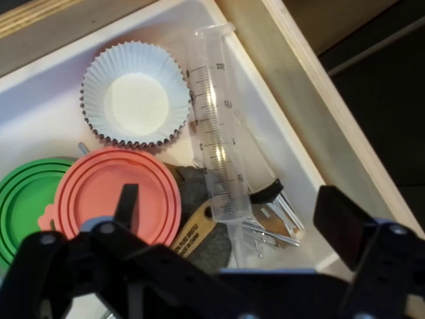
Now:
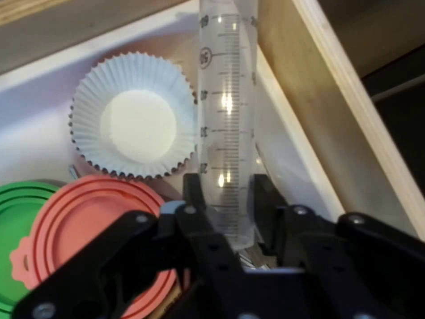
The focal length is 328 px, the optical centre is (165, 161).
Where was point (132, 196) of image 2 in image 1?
[137, 163]
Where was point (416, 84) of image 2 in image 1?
[372, 53]
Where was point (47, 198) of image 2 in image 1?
[64, 171]
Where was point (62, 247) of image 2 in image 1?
[82, 210]
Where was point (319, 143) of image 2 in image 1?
[286, 106]
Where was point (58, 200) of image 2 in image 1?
[74, 171]
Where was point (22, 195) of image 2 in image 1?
[42, 170]
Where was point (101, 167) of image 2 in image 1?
[112, 138]
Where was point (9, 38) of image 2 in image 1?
[29, 36]
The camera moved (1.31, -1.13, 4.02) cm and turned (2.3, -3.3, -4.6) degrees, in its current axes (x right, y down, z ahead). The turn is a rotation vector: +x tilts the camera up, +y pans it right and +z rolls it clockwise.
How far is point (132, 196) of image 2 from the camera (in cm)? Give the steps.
Same point in image 1: (137, 163)
Lens distortion: small
Corrected for the turn = (137, 163) rotated by (-2.3, 3.3, 4.6) degrees = (155, 175)
Shift in x = 155 - 132 = 23 px
Pixels from centre = 155 - 165 = -10 px
Depth = (focal length · move right - pixels from centre · move ahead) / shift = (328 · 1.31 - (-10) · 4.02) / 23 = (429.68 - (-40.2)) / 23 = 469.88 / 23 = 20.4 cm
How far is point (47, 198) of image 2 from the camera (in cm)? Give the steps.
Same point in image 1: (64, 171)
Lens distortion: small
Corrected for the turn = (64, 171) rotated by (-2.3, 3.3, 4.6) degrees = (83, 177)
Shift in x = 83 - 47 = 36 px
Pixels from centre = 83 - 165 = -82 px
Depth = (focal length · move right - pixels from centre · move ahead) / shift = (328 · 1.31 - (-82) · 4.02) / 36 = (429.68 - (-329.64)) / 36 = 759.32 / 36 = 21.1 cm
